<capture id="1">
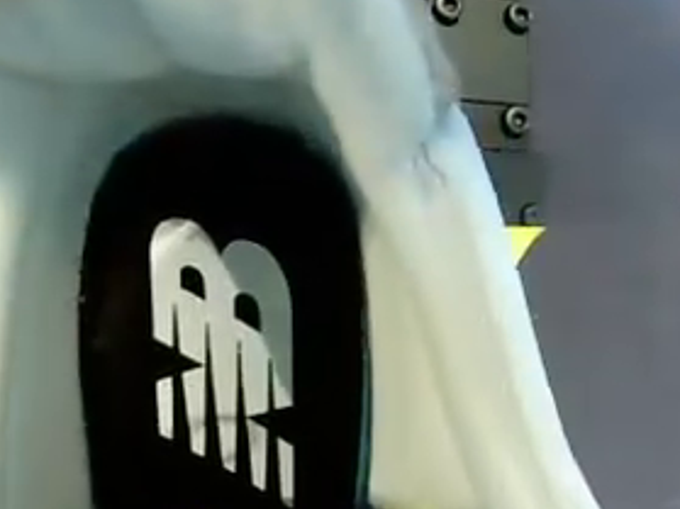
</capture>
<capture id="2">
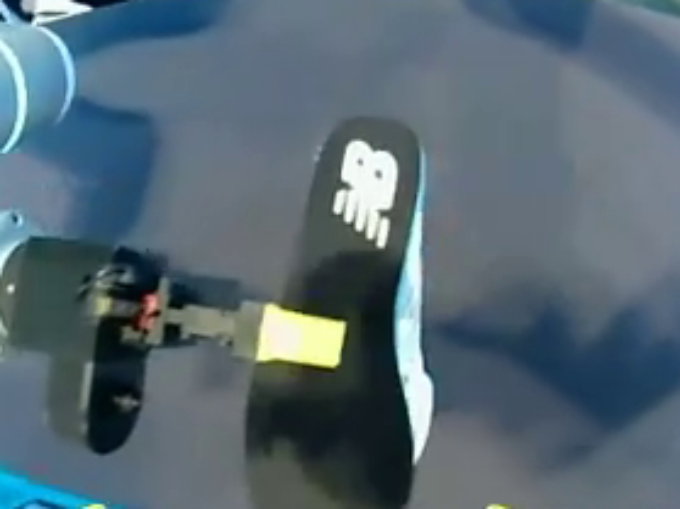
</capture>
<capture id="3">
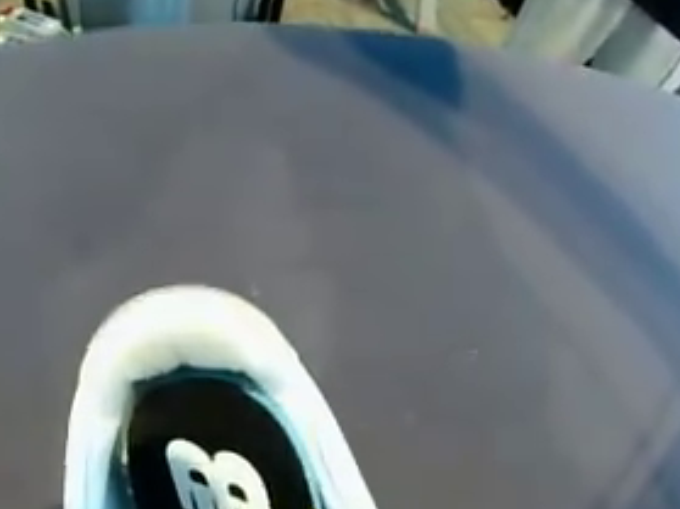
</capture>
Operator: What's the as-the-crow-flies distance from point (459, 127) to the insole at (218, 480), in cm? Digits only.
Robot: 30.2
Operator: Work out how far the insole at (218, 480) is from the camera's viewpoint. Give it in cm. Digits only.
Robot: 13.4
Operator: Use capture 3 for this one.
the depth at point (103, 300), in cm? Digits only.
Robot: 22.9
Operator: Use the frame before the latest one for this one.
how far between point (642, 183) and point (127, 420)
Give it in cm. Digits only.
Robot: 51.6
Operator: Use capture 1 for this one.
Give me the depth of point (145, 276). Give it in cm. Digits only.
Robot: 9.9
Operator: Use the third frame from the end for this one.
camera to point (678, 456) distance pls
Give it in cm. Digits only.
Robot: 14.3
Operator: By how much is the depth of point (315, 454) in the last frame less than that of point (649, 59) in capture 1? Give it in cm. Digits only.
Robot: 4.4
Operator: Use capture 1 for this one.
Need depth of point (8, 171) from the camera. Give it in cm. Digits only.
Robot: 6.4
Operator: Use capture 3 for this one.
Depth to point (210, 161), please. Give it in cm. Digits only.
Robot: 28.9
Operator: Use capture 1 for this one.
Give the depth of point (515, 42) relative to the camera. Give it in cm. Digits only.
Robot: 8.5
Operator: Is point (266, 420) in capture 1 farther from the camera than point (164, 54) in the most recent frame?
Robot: No
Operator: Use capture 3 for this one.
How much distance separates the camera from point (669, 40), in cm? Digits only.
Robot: 77.3
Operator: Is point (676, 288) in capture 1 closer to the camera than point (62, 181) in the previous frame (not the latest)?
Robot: Yes
